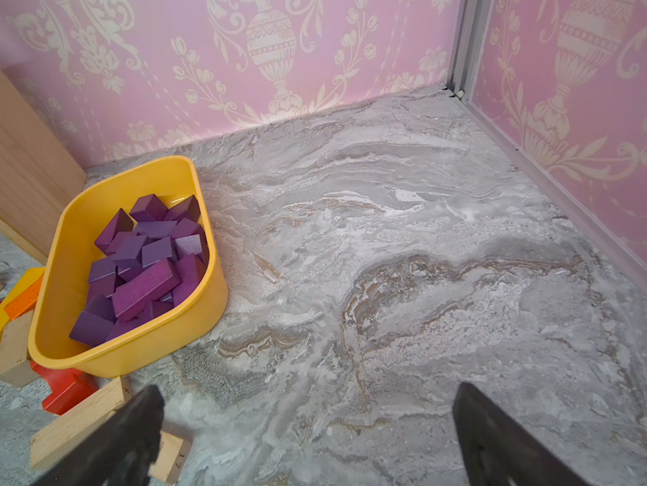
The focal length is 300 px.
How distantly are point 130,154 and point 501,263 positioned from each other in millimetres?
640

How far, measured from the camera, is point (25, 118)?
391 millimetres

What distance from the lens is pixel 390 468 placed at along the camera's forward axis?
210 mm

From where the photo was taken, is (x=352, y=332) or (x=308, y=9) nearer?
(x=352, y=332)

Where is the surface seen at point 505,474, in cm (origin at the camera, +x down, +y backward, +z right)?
(5.1, -7.5, 4.3)

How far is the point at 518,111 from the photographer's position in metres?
0.46

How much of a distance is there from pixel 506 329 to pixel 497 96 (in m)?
0.39

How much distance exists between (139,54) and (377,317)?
20.31 inches

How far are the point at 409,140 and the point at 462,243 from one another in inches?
7.40

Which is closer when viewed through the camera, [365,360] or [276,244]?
[365,360]

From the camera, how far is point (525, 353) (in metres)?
0.24

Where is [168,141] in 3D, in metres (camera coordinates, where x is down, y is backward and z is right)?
(-0.185, -0.554, -0.305)

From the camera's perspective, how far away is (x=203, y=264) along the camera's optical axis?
0.30 m

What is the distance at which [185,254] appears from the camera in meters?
0.31

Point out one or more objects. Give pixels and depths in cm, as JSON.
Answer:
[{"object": "tan block", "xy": [77, 425], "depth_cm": 23.3}]

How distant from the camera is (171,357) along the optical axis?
276 millimetres

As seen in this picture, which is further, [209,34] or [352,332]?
[209,34]

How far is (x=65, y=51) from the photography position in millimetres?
426
